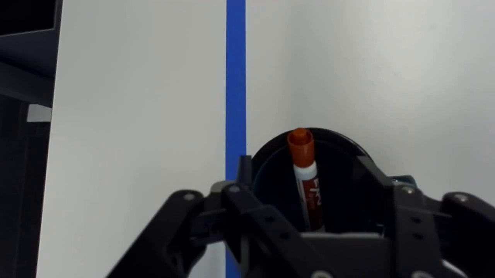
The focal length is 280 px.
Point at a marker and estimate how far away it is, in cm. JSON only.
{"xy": [299, 137], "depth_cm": 19.3}
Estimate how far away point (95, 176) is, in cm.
35.2
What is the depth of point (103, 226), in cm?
34.0
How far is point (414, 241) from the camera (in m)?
0.084
